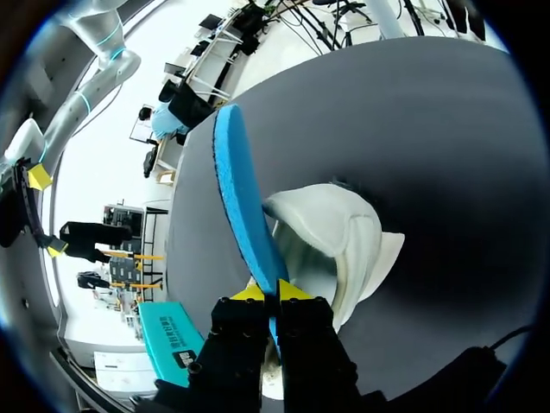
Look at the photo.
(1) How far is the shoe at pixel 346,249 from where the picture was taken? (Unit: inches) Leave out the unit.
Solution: 3.5
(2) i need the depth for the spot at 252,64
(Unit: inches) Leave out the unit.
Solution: 88.4
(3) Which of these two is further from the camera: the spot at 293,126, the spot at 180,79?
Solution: spot at 180,79
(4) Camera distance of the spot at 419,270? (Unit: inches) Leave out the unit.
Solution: 4.7
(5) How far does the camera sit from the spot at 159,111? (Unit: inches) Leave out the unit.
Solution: 62.8
